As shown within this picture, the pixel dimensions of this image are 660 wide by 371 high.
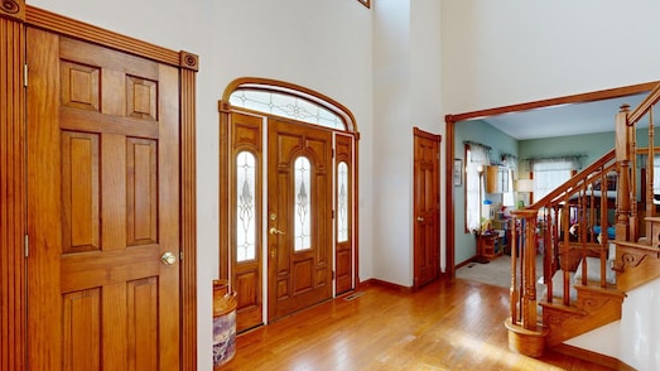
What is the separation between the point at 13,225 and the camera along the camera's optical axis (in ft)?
5.13

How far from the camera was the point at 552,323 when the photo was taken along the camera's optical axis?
2545 millimetres

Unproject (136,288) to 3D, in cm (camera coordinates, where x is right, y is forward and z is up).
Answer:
(-107, 191, -58)

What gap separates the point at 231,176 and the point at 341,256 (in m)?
1.87

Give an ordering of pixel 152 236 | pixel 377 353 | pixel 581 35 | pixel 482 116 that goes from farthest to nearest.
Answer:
1. pixel 482 116
2. pixel 581 35
3. pixel 377 353
4. pixel 152 236

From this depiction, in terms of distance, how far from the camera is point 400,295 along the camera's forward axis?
163 inches

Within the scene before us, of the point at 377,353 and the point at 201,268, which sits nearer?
the point at 201,268

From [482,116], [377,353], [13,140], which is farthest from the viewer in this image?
[482,116]

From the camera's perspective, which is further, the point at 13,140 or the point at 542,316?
the point at 542,316

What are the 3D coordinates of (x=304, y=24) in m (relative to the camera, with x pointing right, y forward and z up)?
(-0.27, 3.78, 1.84)

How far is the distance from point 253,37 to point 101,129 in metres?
1.92

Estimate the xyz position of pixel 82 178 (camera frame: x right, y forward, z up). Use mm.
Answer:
(-1234, 1759, 33)

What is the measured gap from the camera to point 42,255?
5.35ft

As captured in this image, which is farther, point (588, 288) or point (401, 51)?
point (401, 51)

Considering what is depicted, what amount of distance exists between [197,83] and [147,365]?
1.70 metres

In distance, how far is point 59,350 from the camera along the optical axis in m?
1.68

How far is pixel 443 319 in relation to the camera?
3334 millimetres

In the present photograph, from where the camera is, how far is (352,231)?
440 centimetres

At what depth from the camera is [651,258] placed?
1.99 m

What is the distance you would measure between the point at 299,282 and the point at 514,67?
3911 mm

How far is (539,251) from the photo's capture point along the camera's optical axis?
20.4 ft

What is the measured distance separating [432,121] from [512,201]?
16.0 ft

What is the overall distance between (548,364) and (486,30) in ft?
13.6
